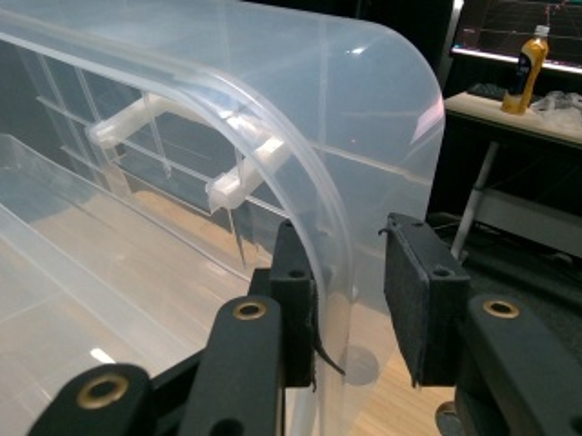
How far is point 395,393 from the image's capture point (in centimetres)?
35.6

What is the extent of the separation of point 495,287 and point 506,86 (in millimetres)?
787

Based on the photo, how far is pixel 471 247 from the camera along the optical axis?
180.4 cm

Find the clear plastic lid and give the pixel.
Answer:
(333, 117)

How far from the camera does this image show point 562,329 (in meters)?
1.372

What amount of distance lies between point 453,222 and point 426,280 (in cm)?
200.2

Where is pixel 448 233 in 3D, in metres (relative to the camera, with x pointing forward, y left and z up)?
(1.835, -0.750, -0.073)

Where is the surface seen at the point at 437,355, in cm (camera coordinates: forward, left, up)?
(7.5, -2.9, -2.7)

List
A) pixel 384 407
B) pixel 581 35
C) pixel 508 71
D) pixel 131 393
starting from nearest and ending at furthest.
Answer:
pixel 131 393 → pixel 384 407 → pixel 581 35 → pixel 508 71

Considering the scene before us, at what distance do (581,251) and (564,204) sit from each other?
0.267 m

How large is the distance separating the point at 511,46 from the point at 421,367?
1.486m

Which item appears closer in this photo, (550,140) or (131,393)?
(131,393)

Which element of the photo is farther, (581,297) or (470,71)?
(581,297)

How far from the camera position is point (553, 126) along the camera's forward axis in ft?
3.148

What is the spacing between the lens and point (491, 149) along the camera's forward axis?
1380 millimetres

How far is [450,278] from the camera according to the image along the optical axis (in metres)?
0.072

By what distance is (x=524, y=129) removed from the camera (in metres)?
0.879

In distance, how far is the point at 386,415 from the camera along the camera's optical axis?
337 mm
